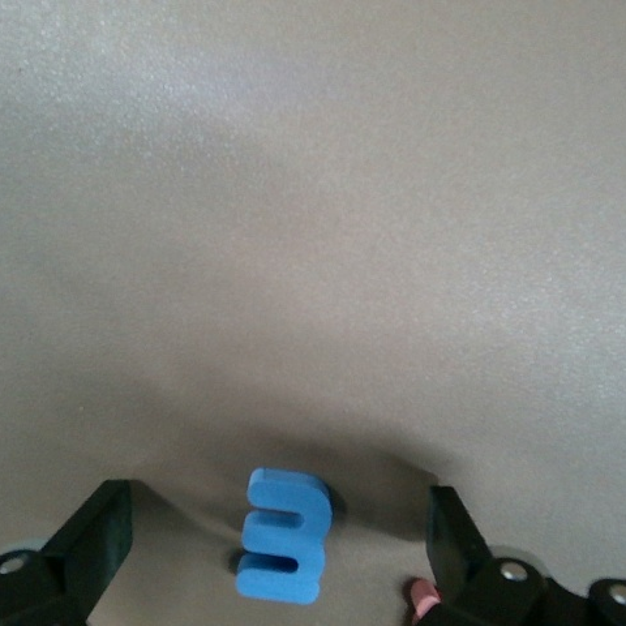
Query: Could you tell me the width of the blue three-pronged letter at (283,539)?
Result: about 2.3 cm
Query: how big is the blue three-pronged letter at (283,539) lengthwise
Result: about 3.7 cm
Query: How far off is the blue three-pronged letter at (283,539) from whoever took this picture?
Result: about 14.0 cm
